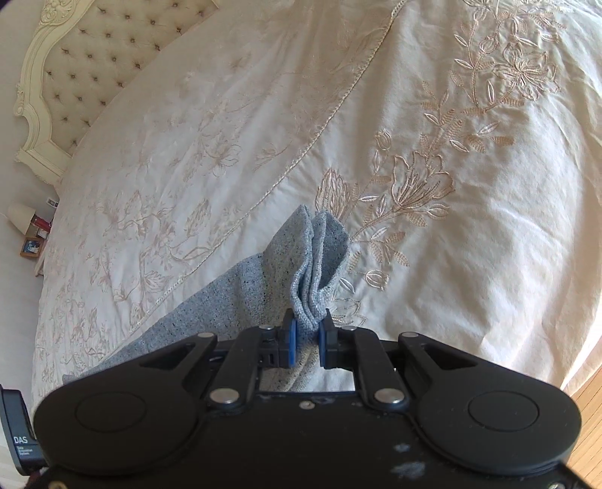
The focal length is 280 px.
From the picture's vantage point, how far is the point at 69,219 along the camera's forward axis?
845 millimetres

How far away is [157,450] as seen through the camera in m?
0.035

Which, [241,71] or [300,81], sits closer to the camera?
[300,81]

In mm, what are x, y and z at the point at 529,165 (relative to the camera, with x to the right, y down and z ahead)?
(164, -61, 154)

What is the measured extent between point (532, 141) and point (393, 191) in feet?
0.427

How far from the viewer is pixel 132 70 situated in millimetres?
1226

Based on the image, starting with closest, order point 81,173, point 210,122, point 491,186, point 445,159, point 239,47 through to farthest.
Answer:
point 491,186, point 445,159, point 210,122, point 239,47, point 81,173

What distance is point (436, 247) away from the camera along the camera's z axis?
20.1 cm

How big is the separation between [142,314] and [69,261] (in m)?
0.596

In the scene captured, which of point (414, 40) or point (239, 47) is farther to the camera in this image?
point (239, 47)

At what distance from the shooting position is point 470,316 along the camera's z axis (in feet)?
0.573

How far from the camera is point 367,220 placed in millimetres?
246

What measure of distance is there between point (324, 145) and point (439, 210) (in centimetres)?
14.7

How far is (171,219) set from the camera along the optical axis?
404 mm

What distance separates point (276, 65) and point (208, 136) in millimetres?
186

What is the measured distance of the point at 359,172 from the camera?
0.260 metres

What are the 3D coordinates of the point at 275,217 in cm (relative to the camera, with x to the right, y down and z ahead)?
(-3.7, -3.2, 29.7)

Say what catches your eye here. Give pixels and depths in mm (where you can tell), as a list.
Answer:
- tufted cream headboard [94, 68]
- small lamp [19, 216]
- pants [305, 263]
- bedspread [470, 245]: 181 mm
